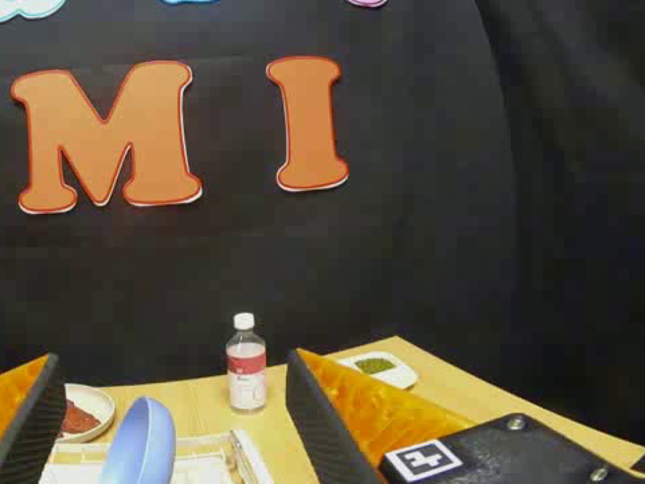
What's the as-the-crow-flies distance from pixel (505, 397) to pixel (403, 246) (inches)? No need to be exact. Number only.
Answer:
18
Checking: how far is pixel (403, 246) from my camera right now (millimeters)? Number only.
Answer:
962
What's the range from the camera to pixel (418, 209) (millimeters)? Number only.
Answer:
960
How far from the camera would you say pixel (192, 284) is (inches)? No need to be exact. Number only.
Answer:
32
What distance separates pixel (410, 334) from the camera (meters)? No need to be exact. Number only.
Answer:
1.01
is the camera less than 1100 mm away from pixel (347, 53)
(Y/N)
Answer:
Y.
